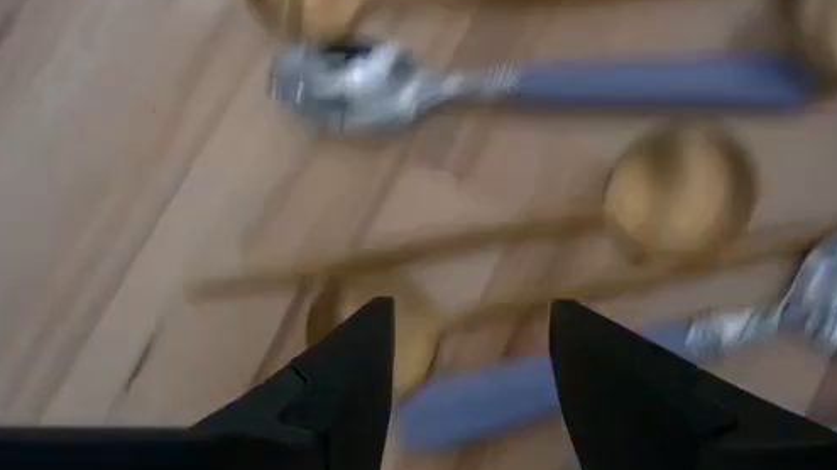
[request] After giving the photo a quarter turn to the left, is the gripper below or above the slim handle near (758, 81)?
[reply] below
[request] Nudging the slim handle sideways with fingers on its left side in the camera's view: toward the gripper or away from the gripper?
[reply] away from the gripper
